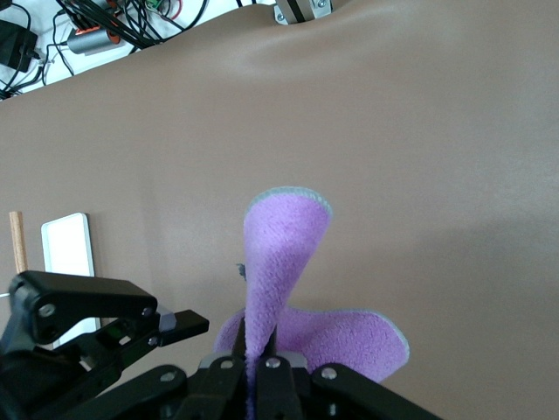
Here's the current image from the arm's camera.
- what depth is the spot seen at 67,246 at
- Approximately 23.3 in.
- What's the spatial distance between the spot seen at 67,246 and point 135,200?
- Approximately 6.4 in.
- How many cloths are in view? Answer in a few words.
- Just one cloth
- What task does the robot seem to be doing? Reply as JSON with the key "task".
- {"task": "picking up or moving a cloth"}
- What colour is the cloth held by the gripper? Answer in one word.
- Purple
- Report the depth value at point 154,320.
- Approximately 10.4 in.
